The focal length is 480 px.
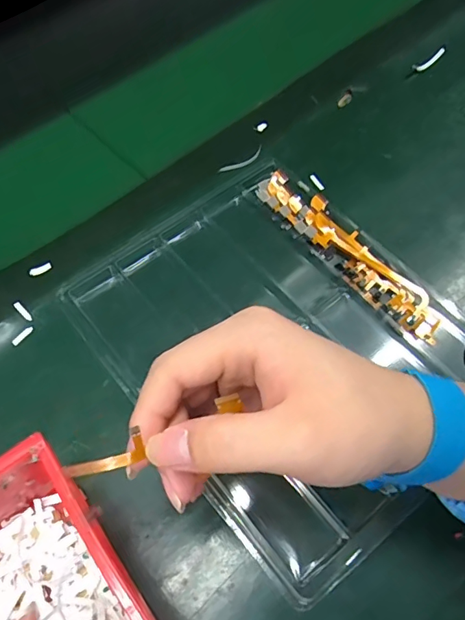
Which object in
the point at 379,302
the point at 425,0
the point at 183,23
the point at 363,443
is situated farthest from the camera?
the point at 183,23

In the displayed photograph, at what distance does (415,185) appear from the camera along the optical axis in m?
0.43

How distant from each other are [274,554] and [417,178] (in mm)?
334

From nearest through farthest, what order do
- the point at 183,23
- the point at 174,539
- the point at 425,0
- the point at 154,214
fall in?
the point at 174,539 < the point at 154,214 < the point at 425,0 < the point at 183,23

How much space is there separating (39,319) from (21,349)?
2.6cm

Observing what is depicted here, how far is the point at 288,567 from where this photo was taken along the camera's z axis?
272 mm

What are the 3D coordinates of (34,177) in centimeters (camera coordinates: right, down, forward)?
(-18.9, -12.5, 46.4)

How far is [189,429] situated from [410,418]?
0.09 m

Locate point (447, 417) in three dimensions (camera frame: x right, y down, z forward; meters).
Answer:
(0.093, 0.047, 0.209)

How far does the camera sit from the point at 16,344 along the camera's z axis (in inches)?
13.74

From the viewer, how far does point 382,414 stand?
0.607 feet

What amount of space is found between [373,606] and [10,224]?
16.45 inches

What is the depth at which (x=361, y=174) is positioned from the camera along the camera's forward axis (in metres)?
0.44

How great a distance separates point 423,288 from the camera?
1.202 ft

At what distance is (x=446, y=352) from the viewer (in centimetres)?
33.6

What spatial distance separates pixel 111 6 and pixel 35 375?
907mm

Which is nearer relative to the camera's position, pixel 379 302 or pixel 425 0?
pixel 379 302

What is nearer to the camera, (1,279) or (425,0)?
(1,279)

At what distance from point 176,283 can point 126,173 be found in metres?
0.15

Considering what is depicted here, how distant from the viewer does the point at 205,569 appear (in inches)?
10.77

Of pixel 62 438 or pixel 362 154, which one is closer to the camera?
pixel 62 438

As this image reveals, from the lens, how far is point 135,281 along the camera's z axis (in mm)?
373

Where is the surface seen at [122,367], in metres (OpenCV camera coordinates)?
(-0.079, 0.042, 0.337)
